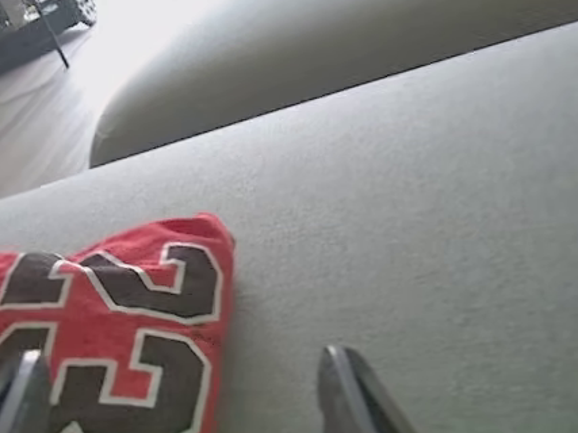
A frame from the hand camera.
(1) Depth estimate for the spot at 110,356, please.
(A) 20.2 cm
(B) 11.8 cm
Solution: A
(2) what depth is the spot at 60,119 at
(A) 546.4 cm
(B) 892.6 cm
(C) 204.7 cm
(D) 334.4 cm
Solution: C
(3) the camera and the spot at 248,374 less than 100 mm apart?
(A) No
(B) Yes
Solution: A
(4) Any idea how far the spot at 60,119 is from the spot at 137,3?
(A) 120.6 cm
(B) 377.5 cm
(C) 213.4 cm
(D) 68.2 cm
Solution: A
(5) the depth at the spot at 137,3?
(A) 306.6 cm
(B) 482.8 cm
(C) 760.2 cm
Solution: A
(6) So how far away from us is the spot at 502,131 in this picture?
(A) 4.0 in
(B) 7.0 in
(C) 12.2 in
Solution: C
